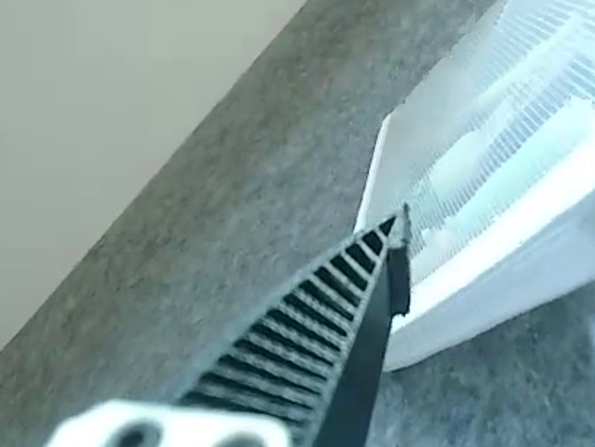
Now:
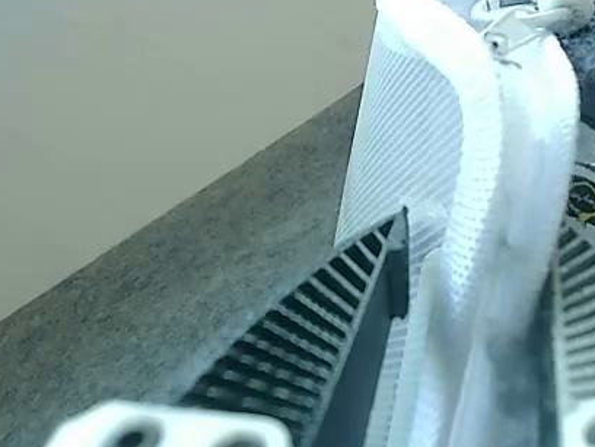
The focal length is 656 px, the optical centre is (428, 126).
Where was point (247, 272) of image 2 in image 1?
[260, 208]
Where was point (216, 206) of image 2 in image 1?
[215, 144]
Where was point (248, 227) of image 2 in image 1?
[251, 159]
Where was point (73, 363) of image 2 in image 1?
[116, 335]
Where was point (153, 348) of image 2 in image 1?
[188, 305]
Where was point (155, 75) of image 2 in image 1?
[105, 23]
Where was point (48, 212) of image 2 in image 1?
[49, 192]
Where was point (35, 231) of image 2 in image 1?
[43, 213]
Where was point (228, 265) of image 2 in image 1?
[240, 204]
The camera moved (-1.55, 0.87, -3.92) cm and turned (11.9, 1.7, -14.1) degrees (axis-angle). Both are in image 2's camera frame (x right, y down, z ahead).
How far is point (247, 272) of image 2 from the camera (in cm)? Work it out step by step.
In image 1: (260, 208)
Lens distortion: small
Without the rotation = (260, 208) rotated by (-11.9, -1.7, 14.1) degrees = (199, 303)
Disparity in x = 199 - 247 = -48 px
Pixels from centre = 199 - 428 = -229 px
Depth = (focal length * move right - pixels from centre * move ahead) / disparity = (656 * (-1.55) - (-229) * (-3.92)) / (-48) = (-1016.8 - 897.68) / (-48) = -1914.48 / (-48) = 39.9 cm
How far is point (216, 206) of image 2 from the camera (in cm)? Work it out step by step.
In image 1: (215, 144)
Lens distortion: small
Without the rotation = (215, 144) rotated by (-11.9, -1.7, 14.1) degrees = (174, 225)
Disparity in x = 174 - 216 = -42 px
Pixels from centre = 174 - 428 = -254 px
Depth = (focal length * move right - pixels from centre * move ahead) / disparity = (656 * (-1.55) - (-254) * (-3.92)) / (-42) = (-1016.8 - 995.68) / (-42) = -2012.48 / (-42) = 47.9 cm
